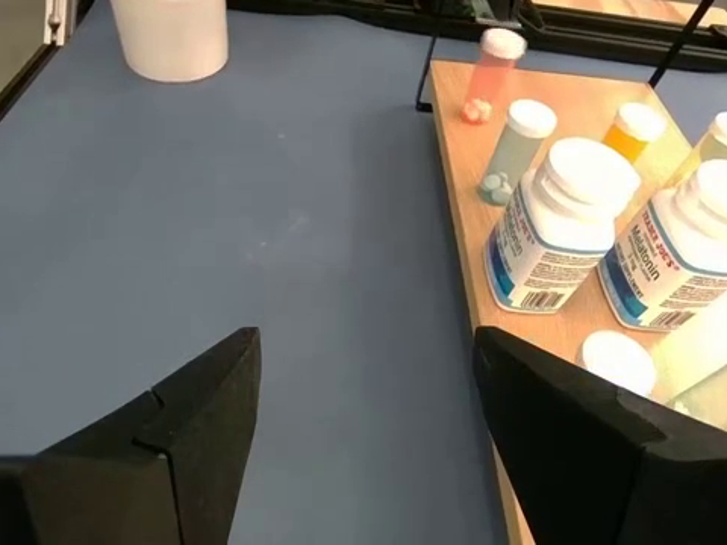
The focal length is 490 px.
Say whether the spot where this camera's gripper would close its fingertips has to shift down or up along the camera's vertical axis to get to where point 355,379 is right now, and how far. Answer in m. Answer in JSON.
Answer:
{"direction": "down", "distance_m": 0.042}

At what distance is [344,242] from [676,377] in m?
0.203

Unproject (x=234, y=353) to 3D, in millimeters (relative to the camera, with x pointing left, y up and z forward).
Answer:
(23, -15, 88)

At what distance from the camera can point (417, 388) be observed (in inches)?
11.06

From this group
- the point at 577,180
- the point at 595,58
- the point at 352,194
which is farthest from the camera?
the point at 595,58

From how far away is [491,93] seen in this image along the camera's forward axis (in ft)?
1.151

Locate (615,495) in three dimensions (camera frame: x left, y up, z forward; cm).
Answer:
(-3.3, -2.9, 6.7)

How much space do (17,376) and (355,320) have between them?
18.8 centimetres

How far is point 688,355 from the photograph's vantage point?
10.48 inches

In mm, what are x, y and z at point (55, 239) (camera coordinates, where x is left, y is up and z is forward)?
(200, 21, 307)

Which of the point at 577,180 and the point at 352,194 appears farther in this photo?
the point at 352,194

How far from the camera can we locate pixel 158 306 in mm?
289

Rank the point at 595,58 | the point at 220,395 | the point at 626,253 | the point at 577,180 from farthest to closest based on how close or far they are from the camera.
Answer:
1. the point at 595,58
2. the point at 626,253
3. the point at 577,180
4. the point at 220,395

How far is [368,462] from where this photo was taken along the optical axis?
0.827 ft

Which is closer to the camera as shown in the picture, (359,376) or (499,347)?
(499,347)

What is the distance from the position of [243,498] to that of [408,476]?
0.270ft

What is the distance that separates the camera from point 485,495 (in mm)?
250

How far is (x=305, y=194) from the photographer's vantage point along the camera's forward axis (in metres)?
0.363

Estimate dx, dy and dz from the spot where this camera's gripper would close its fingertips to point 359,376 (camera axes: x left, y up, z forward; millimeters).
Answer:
(6, -41, 171)

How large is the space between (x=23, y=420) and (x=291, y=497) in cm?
14.1

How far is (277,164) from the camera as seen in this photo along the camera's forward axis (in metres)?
0.378

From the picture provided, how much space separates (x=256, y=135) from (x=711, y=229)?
0.308 metres

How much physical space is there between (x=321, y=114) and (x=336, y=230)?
134 millimetres

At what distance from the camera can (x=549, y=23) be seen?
0.563 metres

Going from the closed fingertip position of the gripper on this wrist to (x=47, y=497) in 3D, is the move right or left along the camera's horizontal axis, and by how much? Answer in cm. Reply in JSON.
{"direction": "left", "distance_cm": 2.7}

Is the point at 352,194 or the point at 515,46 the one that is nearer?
the point at 515,46

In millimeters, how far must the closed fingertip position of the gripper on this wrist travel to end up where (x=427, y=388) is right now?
182
